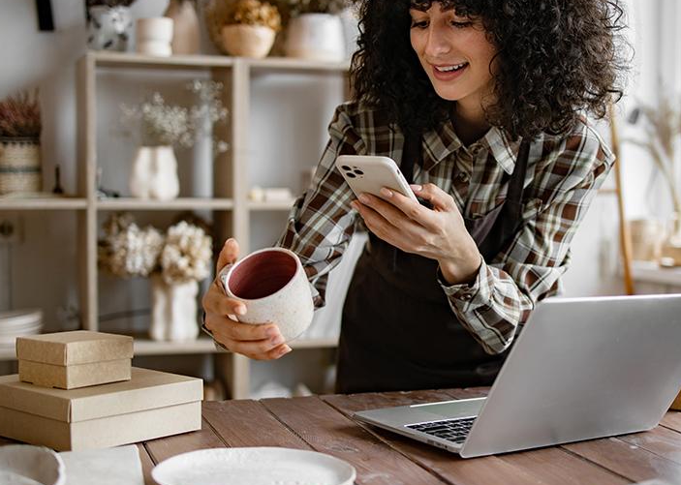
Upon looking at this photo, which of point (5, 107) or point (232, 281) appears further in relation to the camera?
point (5, 107)

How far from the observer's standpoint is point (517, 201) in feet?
5.90

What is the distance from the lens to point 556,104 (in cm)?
177

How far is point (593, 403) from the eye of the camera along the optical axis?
1263mm

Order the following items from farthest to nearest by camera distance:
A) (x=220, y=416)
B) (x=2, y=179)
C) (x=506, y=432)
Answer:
(x=2, y=179)
(x=220, y=416)
(x=506, y=432)

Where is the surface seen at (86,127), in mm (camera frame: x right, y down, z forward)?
(-784, -356, 3066)

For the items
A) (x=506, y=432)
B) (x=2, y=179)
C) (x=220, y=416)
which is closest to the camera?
(x=506, y=432)

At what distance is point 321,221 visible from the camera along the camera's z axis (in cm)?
183

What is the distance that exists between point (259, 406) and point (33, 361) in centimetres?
37

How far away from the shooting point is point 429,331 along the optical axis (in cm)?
191

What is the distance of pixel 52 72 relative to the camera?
3284 millimetres

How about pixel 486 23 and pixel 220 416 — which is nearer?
pixel 220 416

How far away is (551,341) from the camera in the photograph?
1124 mm

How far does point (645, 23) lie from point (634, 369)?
104 inches

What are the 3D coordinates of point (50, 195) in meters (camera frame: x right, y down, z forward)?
(-0.93, -0.15, 3.18)

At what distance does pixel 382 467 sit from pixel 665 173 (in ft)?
8.22

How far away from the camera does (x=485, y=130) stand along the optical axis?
1868 millimetres

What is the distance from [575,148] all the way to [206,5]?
6.14 ft

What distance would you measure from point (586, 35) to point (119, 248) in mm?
1777

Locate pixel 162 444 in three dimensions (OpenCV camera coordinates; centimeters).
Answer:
(-23, 26, 129)

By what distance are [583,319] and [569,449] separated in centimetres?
22

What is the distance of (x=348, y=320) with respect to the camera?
209 cm

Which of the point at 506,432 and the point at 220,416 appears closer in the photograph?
the point at 506,432
